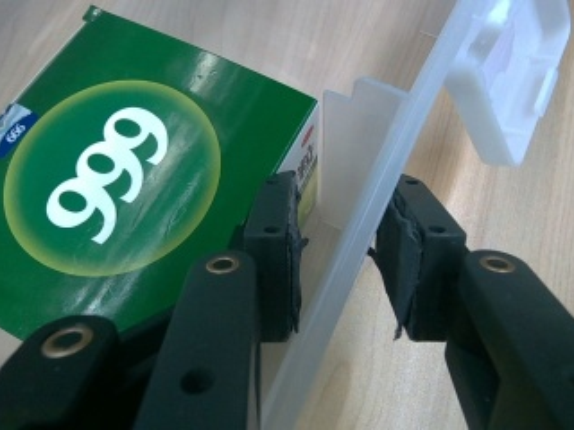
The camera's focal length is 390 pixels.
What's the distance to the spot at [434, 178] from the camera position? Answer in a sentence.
The spot at [434, 178] lies at roughly 7.1 in from the camera.
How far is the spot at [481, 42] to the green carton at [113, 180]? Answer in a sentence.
Measured point to point, the spot at [481, 42] and the green carton at [113, 180] are 4.0 in apart.
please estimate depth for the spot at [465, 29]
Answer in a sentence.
From where the picture was taken, the spot at [465, 29] is about 3.6 in away.
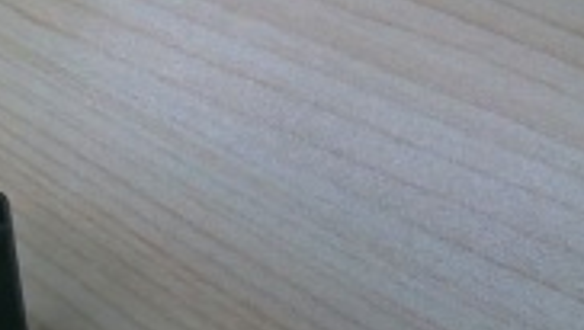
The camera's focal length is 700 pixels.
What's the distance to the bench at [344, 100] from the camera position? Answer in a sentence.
The bench at [344, 100] lies at roughly 4.5 in from the camera.
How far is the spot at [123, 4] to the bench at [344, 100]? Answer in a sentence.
Measured point to point, the spot at [123, 4] and the bench at [344, 100] are 1.7 in apart.
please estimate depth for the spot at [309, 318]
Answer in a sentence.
From where the picture was taken, the spot at [309, 318] is about 3.9 in away.
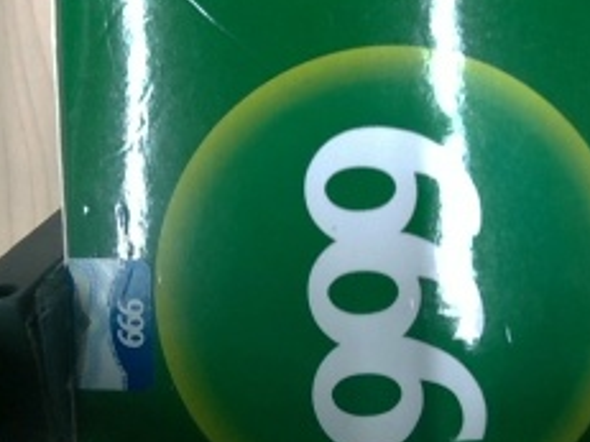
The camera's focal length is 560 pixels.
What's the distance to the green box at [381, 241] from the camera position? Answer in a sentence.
The green box at [381, 241] lies at roughly 2.8 in from the camera.
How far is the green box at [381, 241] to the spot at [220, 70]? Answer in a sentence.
Measured point to point, the green box at [381, 241] and the spot at [220, 70] are 1.2 in apart.
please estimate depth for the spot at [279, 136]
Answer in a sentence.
From where the picture was taken, the spot at [279, 136] is about 2.9 in away.
